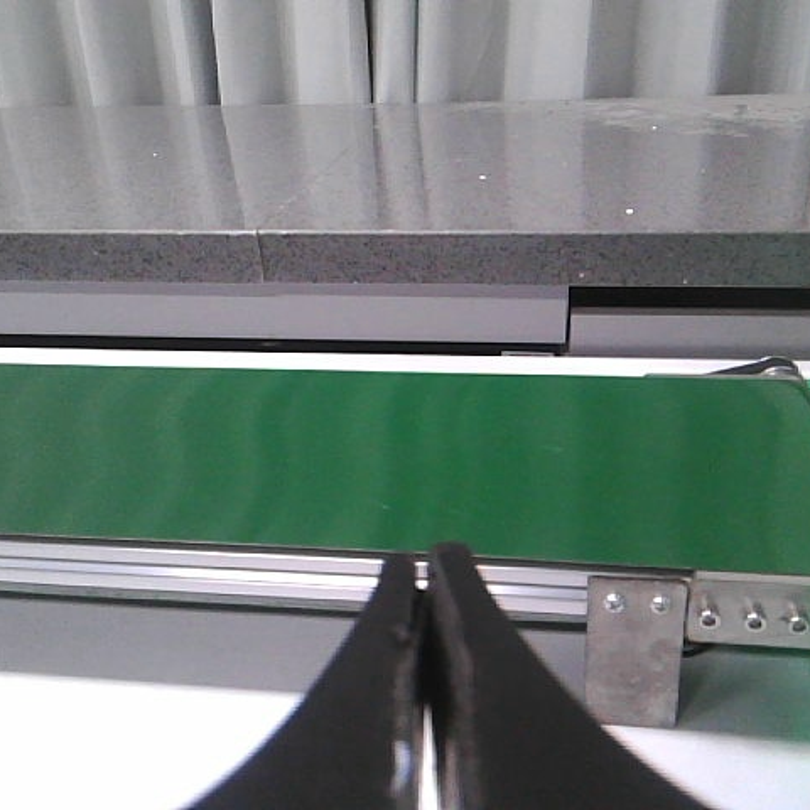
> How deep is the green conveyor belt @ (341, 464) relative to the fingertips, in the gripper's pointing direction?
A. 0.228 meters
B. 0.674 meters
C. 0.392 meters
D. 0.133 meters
A
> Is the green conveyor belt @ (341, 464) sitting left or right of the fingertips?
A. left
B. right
A
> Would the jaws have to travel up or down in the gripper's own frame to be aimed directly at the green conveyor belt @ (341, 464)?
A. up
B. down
B
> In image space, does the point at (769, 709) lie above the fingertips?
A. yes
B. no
B
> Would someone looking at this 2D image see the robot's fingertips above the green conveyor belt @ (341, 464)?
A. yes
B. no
B
